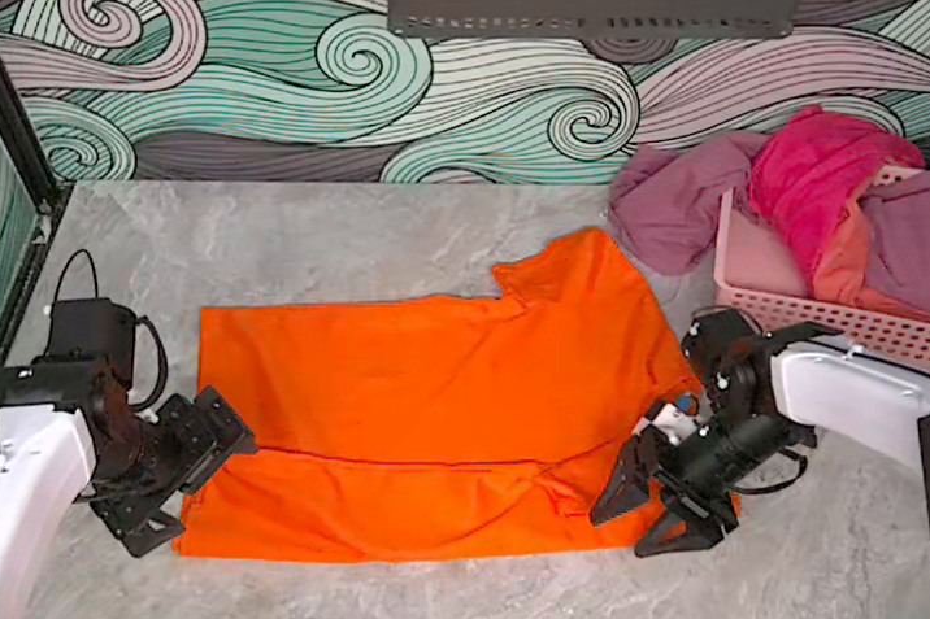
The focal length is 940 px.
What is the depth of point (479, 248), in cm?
118.1
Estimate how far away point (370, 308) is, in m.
1.128
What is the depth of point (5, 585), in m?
0.472
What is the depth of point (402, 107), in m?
1.184
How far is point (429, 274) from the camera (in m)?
1.151
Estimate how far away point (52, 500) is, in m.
0.546
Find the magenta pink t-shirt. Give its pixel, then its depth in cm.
(812, 170), 108.9 cm
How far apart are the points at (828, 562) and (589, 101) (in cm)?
59.0
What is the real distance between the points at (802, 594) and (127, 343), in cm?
65.5
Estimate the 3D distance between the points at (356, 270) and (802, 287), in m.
0.531
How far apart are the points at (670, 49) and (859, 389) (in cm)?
60.7
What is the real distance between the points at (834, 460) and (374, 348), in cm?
50.4
